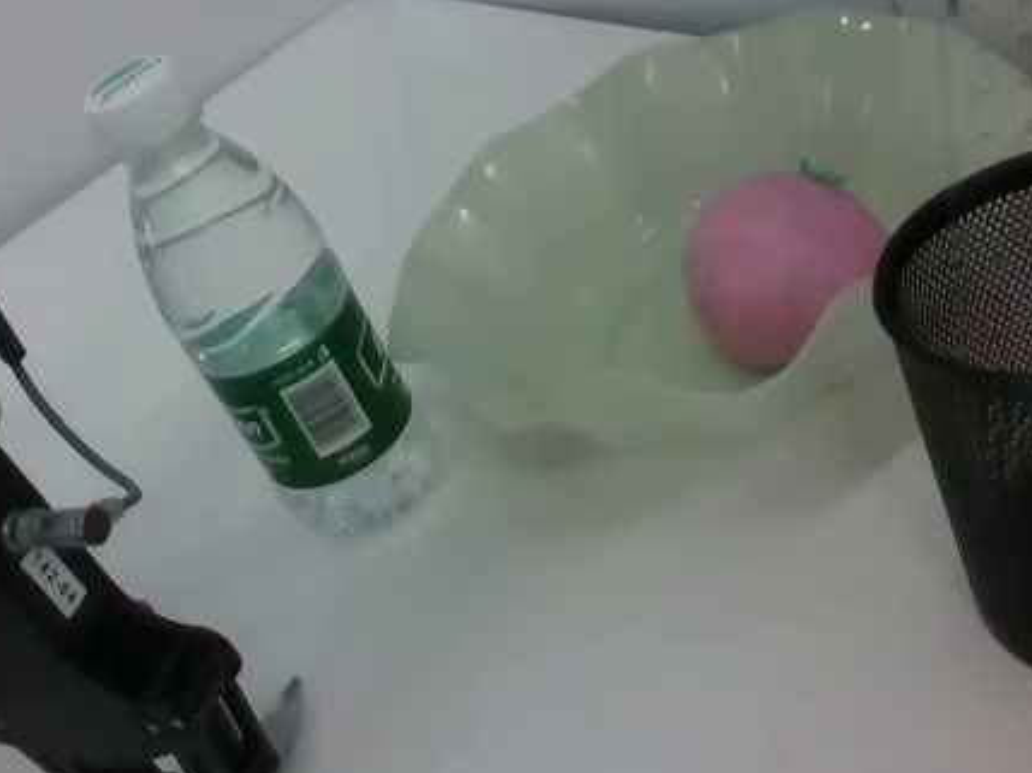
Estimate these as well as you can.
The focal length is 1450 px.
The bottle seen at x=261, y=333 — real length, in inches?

I'd guess 7.0 in.

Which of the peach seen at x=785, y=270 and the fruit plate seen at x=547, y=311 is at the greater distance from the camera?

The fruit plate is the farther one.

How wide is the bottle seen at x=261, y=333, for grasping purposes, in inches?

My estimate is 2.3 in.

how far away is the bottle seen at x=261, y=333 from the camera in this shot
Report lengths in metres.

0.468 m or so.

